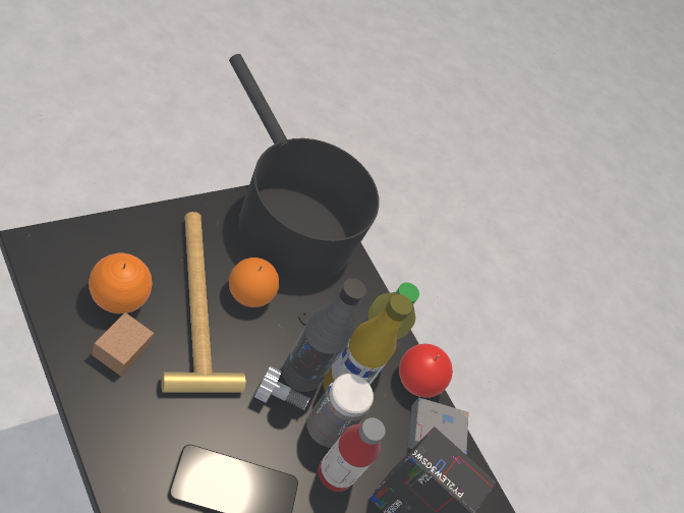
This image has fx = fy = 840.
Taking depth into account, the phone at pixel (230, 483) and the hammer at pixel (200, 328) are 0.7 ft apart.
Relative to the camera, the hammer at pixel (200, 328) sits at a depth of 3.9 ft.
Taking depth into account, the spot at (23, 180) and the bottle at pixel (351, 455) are 4.3 ft apart.
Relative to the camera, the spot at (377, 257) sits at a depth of 7.4 ft.
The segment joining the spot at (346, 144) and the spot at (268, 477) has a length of 4.9 ft.
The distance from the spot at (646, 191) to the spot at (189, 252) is 6.5 ft.
